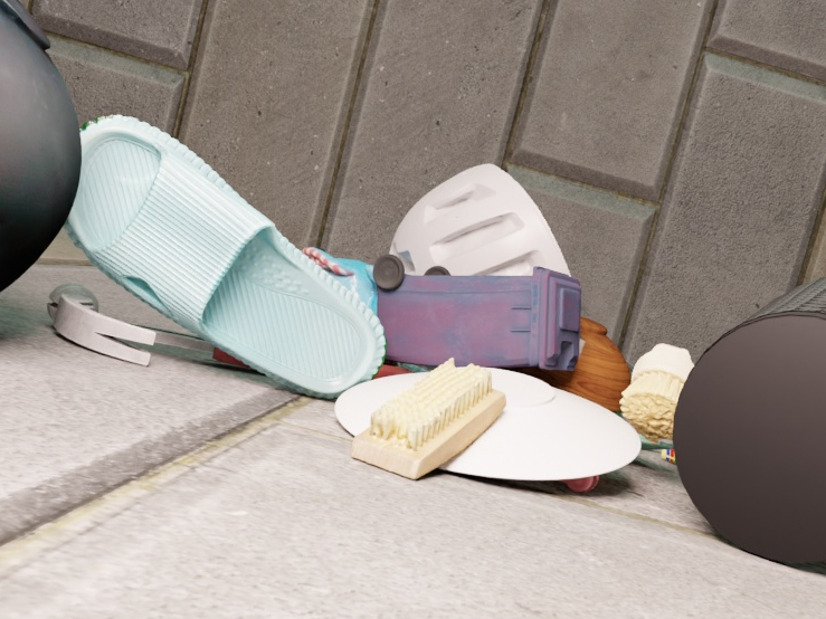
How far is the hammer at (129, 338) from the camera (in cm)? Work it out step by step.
Edge pixels: (52, 290), (393, 375)
Physical size across the line of sight ≈ 29.9 cm
Apparent size = √((393 - 52)² + (375 - 290)²) = 351 px
Focal length ≈ 1030 px
Distance from the camera = focal length · physical size / apparent size = 1030 · 29.9 / 351 = 87.7 cm
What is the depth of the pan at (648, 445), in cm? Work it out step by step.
Edge pixels: (401, 364), (671, 453)
Physical size across the line of sight ≈ 32.5 cm
Apparent size = √((671 - 401)² + (453 - 364)²) = 284 px
Distance from the camera = focal length · physical size / apparent size = 1030 · 32.5 / 284 = 117.9 cm
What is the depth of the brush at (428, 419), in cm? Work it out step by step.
Edge pixels: (356, 459), (487, 369)
Physical size across the line of sight ≈ 10.4 cm
Apparent size = √((487 - 356)² + (459 - 369)²) = 159 px
Distance from the camera = focal length · physical size / apparent size = 1030 · 10.4 / 159 = 67.4 cm
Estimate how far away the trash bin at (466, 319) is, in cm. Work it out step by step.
Edge pixels: (377, 315), (580, 315)
Physical size across the line of sight ≈ 17.2 cm
Apparent size = 580 - 377 = 203 px
Distance from the camera = focal length · physical size / apparent size = 1030 · 17.2 / 203 = 87.3 cm
